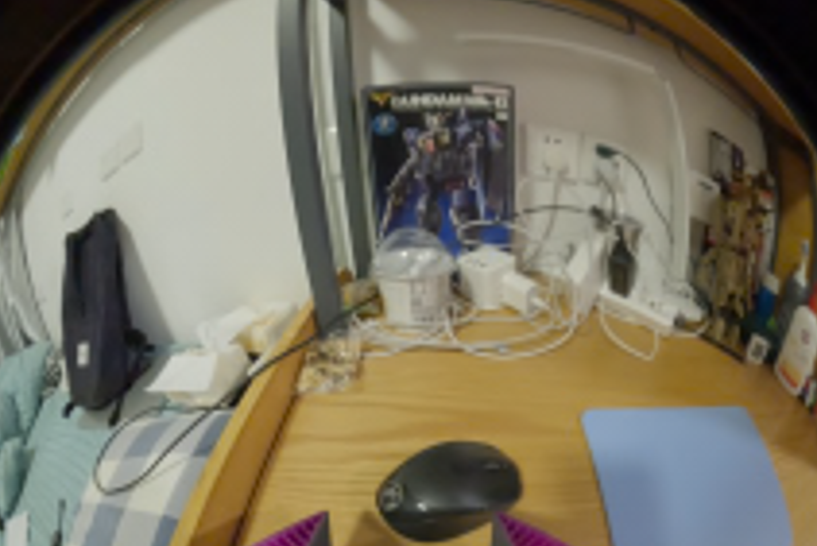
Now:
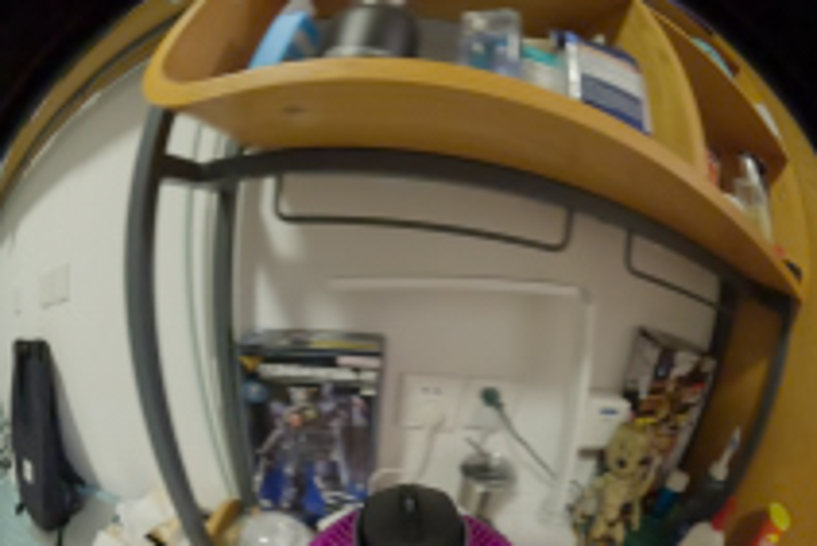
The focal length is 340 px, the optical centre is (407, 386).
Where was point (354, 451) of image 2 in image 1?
[491, 176]
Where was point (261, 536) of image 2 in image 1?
[401, 251]
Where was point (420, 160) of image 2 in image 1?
out of view
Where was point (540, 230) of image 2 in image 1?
[611, 38]
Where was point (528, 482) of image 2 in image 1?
[648, 255]
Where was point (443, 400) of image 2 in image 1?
[564, 150]
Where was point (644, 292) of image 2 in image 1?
[706, 105]
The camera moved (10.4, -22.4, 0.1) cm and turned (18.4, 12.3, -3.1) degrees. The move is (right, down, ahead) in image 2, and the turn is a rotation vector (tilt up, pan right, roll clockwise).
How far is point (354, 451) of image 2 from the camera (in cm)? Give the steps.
Same point in image 1: (491, 176)
Lens distortion: too large to triangulate
Depth by eye ≈ 45.1 cm
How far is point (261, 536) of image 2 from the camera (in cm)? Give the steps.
Same point in image 1: (401, 251)
Lens distortion: too large to triangulate
Depth by eye ≈ 37.6 cm
